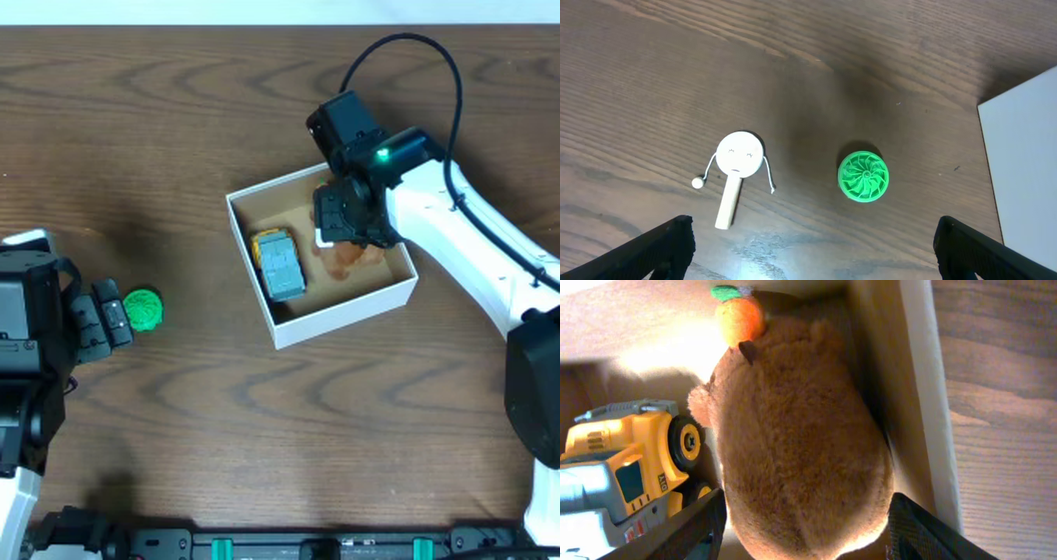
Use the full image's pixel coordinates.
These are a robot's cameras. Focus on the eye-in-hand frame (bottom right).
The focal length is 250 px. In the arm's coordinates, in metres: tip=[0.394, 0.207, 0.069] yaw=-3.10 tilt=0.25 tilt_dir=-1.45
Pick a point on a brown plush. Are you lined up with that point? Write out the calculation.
Brown plush: at (801, 451)
Spot straight below the gripper: (805, 511)
Gap right in the picture ≈ -0.001 m
Gap up in the picture ≈ 0.021 m
Picture right, in the arm's axes = (cos(yaw), sin(yaw)) = (cos(-3.10), sin(-3.10)) = (-0.999, -0.042)
Picture up, in the arm's axes = (-sin(yaw), cos(yaw)) = (0.042, -0.999)
Move = gap right × picture right + gap up × picture up = -0.001 × (-0.999, -0.042) + 0.021 × (0.042, -0.999) = (0.002, -0.021) m
Target = tip + move = (0.394, 0.207) + (0.002, -0.021) = (0.396, 0.186) m
Distance to move = √(0.002² + (-0.021)²) = 0.021 m
Lined up (within 0.02 m)? 0.021 ≥ 0.02, so no
